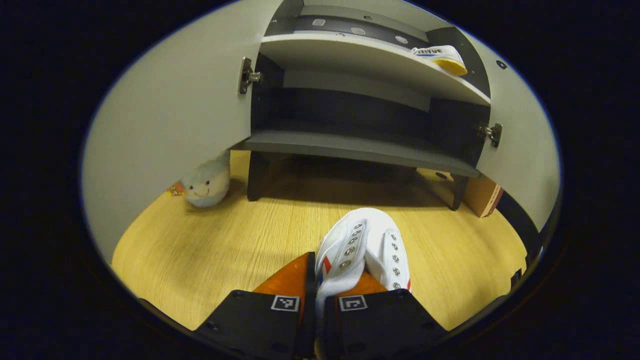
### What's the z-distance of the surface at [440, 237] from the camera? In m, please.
around 0.170m

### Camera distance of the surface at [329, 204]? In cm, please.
around 23.1cm

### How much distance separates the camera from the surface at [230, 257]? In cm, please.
around 13.5cm

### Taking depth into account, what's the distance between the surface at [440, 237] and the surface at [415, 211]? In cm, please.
around 6.8cm

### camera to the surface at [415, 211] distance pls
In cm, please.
around 22.3cm

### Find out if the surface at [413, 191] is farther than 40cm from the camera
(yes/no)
no

